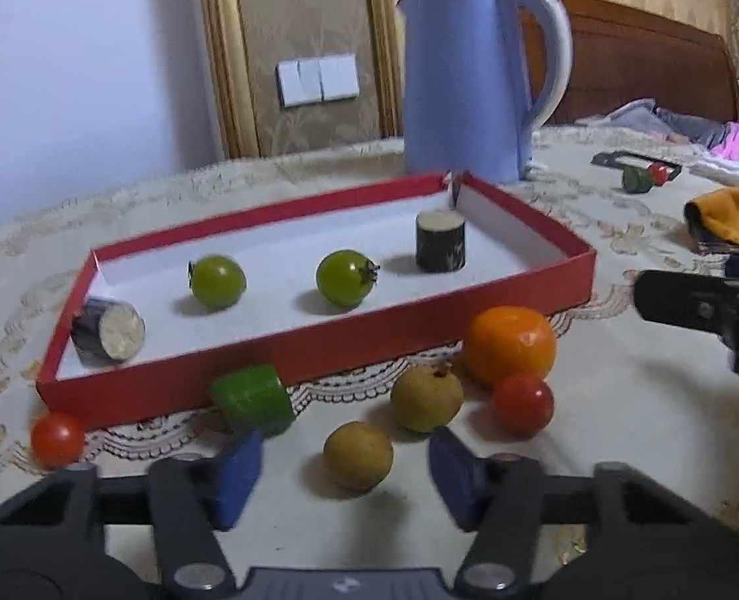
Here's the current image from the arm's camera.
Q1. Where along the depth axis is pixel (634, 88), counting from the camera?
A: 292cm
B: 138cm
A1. B

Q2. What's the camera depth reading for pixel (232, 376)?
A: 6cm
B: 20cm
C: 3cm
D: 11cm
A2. B

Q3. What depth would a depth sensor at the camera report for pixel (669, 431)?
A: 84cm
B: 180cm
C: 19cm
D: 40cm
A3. C

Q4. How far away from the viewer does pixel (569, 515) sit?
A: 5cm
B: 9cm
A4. B

